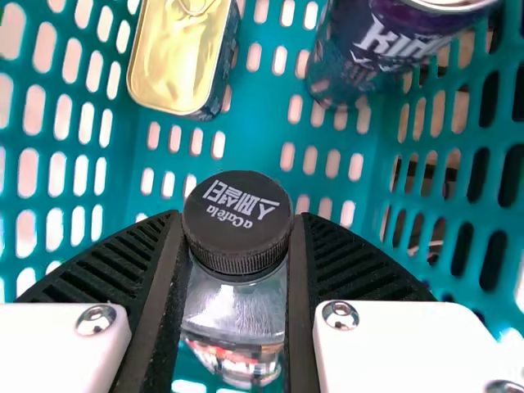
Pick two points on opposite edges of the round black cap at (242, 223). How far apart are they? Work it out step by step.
True size ≈ 3.6 cm
Opposite edges: (182, 223), (291, 223)
Size in pixels = 291 − 182 = 109 px
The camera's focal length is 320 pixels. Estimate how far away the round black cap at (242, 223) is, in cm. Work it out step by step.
Distance = focal length × true size / size in pixels = 320 × 3.6 / 109 = 10.6 cm
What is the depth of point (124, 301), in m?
0.079
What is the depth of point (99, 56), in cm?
20.8
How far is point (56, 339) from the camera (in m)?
0.061
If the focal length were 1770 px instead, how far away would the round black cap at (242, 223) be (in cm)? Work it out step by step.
Distance = focal length × true size / size in pixels = 1770 × 3.6 / 109 = 58.5 cm
